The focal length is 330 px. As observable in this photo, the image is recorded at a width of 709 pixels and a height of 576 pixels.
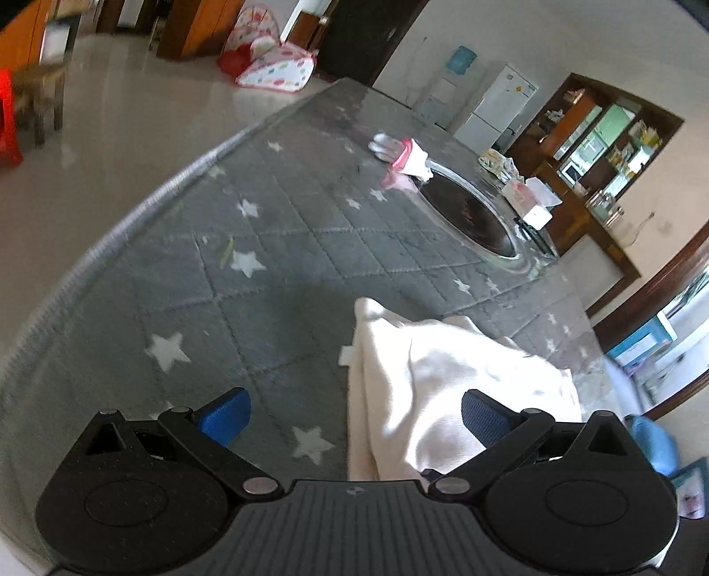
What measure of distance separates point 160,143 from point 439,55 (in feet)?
11.36

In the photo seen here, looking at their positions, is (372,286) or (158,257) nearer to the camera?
(158,257)

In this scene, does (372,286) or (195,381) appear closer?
(195,381)

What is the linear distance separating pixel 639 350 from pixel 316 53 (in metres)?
4.75

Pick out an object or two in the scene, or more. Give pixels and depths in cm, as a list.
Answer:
- tissue box (530, 200): 67.2 cm
- round dark inset (470, 217): 51.6 cm
- grey star-patterned table cover (275, 266): 23.5 cm
- folded white garment (448, 377): 21.5 cm

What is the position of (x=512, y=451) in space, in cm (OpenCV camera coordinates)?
(3.9, 3.6, 7.2)

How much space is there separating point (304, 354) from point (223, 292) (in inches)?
2.58

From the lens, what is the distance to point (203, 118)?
5.345ft

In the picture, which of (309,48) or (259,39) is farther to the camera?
(309,48)

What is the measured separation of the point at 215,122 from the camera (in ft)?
5.44

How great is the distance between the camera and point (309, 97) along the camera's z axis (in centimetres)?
54.5

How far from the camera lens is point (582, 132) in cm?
288.4

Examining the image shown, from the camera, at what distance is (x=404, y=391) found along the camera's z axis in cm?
19.1

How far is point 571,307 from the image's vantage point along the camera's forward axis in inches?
20.73

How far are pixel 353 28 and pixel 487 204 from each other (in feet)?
12.92

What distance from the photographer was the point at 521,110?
3223mm

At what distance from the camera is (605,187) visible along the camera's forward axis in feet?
7.46

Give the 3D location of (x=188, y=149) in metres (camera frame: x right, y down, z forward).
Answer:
(-0.864, -0.821, 1.392)
